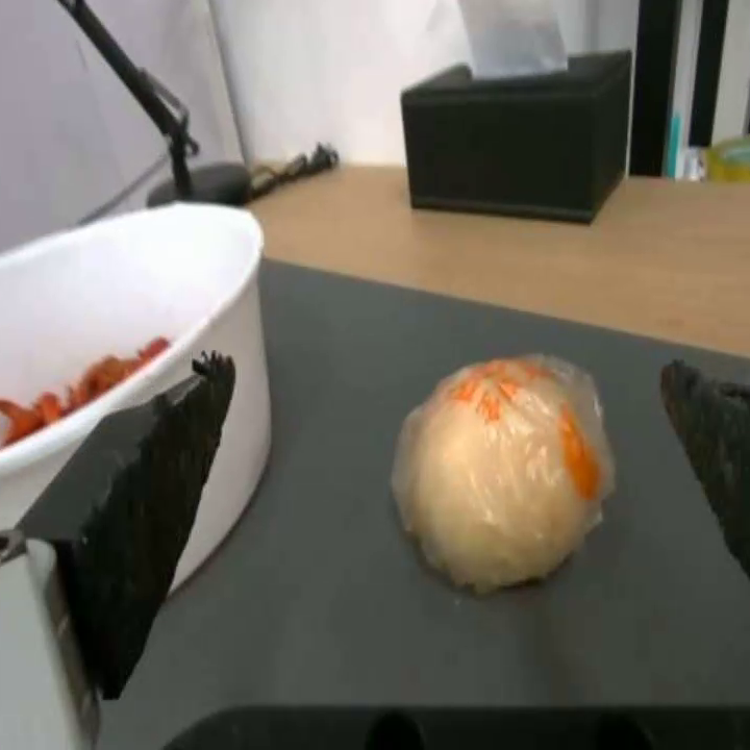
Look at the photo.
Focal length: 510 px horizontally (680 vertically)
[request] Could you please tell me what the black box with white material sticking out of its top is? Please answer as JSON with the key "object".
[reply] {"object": "tissue box"}
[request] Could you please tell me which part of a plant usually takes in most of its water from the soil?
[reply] The roots usually take in most of a plant's water from the soil.
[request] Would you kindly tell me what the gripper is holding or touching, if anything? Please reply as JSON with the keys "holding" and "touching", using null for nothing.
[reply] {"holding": null, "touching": null}
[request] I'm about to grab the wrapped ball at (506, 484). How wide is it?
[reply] 0.098 metres
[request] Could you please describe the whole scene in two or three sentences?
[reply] A pale, rounded item wrapped in clear plastic with orange markings sits on a dark grey mat, between two black gripper fingers. To the left is a white tub with some reddish-orange pieces inside. Behind them, a wooden surface holds a black tissue box, the base of a black lamp and a few other items.
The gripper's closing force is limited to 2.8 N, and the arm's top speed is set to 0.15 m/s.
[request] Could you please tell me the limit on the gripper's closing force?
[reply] The gripper's closing force is limited to 2.8 N.
